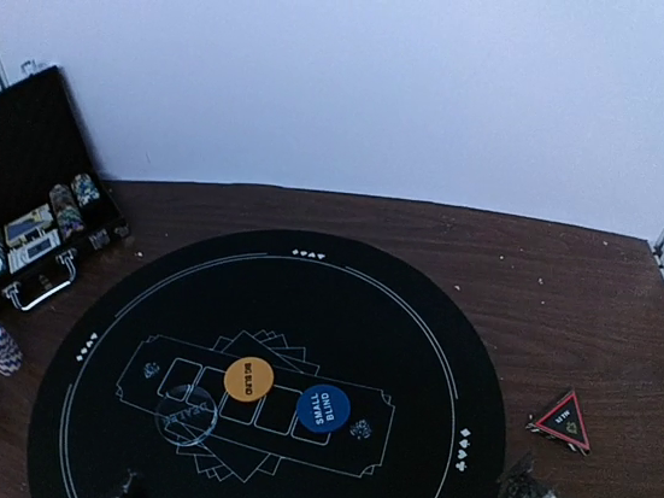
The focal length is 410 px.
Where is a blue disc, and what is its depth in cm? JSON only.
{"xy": [323, 404], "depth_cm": 36.0}
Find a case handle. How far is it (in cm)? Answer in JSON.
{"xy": [66, 258], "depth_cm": 49.0}
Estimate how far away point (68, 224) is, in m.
0.515
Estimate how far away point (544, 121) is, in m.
0.444
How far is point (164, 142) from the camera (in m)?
0.606
